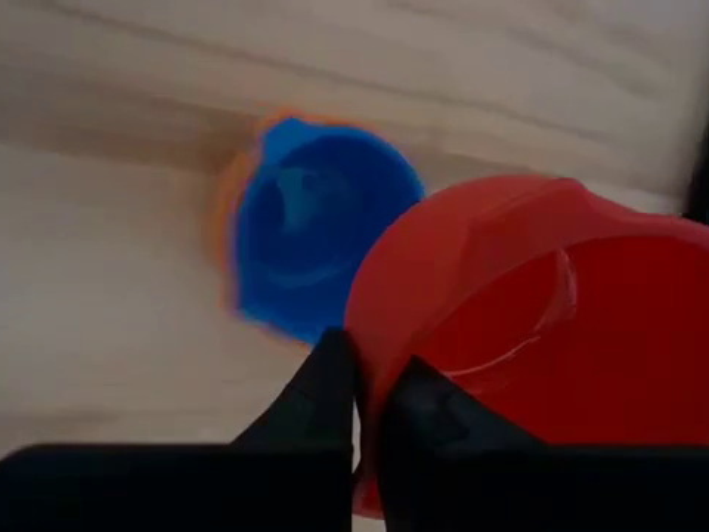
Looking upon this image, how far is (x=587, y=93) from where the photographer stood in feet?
0.96

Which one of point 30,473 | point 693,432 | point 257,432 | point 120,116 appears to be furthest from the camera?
point 120,116

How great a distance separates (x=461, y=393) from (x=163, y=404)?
181 millimetres

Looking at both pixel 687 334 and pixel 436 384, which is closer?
pixel 436 384

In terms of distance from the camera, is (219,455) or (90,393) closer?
(219,455)

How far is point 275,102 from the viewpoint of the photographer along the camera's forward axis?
0.678ft

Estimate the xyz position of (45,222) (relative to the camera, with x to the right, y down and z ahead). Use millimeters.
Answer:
(-119, -17, 175)

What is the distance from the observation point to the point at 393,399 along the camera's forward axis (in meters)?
0.07

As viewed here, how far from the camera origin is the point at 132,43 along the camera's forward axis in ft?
0.57

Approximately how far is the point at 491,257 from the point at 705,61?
0.36 meters

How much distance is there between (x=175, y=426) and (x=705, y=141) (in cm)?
40.0

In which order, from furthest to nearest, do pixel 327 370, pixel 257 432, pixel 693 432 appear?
pixel 693 432
pixel 327 370
pixel 257 432

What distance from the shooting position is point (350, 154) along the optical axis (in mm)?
185

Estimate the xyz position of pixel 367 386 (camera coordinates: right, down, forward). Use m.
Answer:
(0.002, 0.021, 0.084)

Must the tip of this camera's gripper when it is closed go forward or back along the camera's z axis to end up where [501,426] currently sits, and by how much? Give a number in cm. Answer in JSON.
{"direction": "back", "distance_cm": 4.5}

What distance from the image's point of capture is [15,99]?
0.531ft

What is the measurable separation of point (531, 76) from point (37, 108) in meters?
0.24

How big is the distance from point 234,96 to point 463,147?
0.12 meters

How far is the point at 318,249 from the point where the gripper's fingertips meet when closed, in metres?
0.11

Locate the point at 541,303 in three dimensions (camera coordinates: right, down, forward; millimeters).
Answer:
(52, 11, 137)

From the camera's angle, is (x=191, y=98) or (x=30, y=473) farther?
(x=191, y=98)

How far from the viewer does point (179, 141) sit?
0.629 feet

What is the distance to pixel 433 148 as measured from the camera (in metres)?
0.25

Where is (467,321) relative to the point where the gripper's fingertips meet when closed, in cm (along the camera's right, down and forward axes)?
(2.9, -0.5, 2.6)

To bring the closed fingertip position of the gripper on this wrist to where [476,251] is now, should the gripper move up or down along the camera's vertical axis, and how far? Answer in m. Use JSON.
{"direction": "up", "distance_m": 0.023}

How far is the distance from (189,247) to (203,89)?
0.217 ft

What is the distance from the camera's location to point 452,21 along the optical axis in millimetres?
239
